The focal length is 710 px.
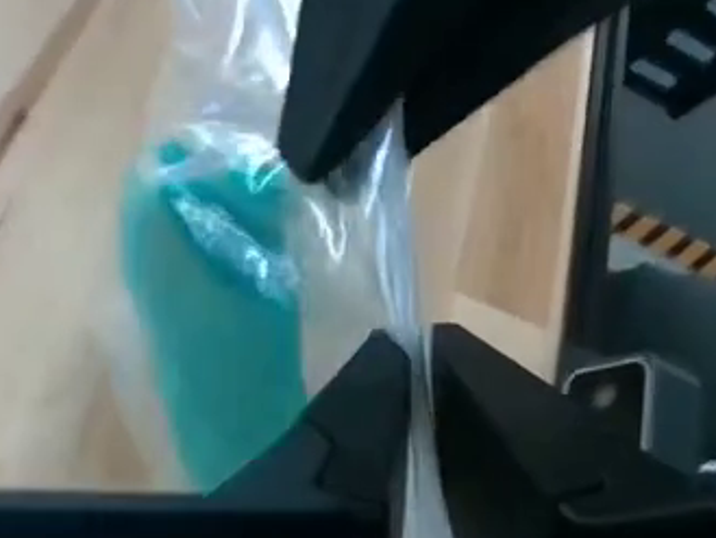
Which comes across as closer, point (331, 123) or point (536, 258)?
point (331, 123)

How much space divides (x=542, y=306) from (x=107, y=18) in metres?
0.219

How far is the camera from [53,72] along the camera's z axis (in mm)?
259

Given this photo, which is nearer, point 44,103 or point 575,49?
point 44,103

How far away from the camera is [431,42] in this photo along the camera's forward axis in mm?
103

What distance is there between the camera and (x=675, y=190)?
152.3cm

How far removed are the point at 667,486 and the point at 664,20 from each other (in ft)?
2.056

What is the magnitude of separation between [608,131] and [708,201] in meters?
1.350

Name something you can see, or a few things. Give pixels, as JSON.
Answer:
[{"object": "clear plastic bag", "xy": [231, 81]}]

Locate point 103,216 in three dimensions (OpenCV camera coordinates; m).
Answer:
(-0.091, -0.019, 0.249)

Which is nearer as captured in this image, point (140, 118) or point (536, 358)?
point (140, 118)

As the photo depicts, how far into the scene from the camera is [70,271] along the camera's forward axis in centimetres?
23.8

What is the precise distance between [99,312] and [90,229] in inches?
1.18

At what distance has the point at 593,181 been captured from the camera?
351mm

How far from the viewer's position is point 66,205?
0.804 feet

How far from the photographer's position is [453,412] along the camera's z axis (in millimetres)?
86

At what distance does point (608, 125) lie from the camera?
371 mm

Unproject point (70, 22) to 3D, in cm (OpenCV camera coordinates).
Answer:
(-11.2, -9.6, 26.8)
